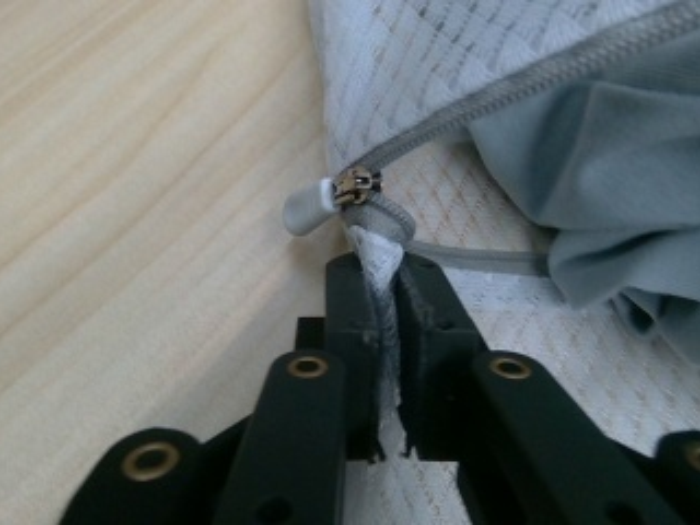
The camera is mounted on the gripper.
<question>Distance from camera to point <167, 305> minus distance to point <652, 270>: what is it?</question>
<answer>Estimated 0.026 metres.</answer>
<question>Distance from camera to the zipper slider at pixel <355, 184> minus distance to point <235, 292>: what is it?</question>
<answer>Estimated -0.024 metres.</answer>
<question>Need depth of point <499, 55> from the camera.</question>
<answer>That's 0.074 metres.</answer>
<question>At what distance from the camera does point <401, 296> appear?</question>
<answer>0.087 metres, roughly.</answer>
